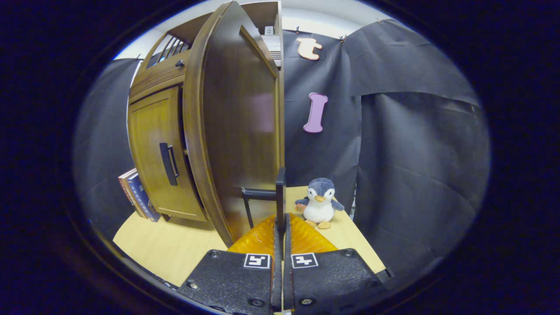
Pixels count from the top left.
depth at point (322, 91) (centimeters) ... 84.0
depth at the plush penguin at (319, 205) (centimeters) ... 48.5
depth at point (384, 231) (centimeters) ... 52.7
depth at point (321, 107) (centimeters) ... 87.0
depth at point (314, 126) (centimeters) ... 92.1
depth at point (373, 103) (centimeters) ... 64.5
